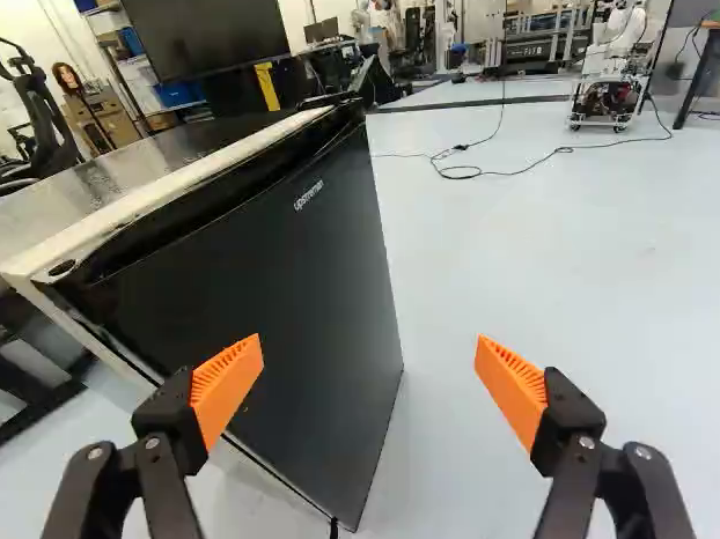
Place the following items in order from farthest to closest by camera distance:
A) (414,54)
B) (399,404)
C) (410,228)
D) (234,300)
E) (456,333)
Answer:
(414,54), (410,228), (456,333), (399,404), (234,300)

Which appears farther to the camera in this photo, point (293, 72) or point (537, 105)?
point (293, 72)

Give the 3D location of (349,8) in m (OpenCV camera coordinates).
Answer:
(-0.228, -5.557, 6.016)

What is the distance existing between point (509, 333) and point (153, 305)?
1058mm

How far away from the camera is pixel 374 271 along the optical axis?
0.593m

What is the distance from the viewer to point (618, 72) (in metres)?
2.078

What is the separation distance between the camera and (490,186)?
190.2 centimetres

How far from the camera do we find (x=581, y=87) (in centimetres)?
238.9

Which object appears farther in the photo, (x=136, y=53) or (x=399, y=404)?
(x=136, y=53)

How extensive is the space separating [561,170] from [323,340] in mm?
2237

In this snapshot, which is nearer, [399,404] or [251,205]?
[251,205]

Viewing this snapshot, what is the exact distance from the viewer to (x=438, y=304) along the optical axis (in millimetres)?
1135

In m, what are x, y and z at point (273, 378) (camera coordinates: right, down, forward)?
(-0.099, 0.127, 0.319)

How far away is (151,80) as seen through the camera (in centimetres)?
375.1

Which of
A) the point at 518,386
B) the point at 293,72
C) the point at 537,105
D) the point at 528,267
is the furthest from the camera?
the point at 293,72

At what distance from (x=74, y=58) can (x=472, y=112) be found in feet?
16.179

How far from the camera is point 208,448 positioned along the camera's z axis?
124 millimetres

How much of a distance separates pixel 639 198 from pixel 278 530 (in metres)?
2.208

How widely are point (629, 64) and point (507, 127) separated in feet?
3.237

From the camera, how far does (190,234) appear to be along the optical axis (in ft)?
0.709

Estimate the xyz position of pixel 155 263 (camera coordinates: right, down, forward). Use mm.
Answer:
(-140, -4, 195)

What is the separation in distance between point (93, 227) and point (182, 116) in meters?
5.240

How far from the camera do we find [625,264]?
1131 millimetres
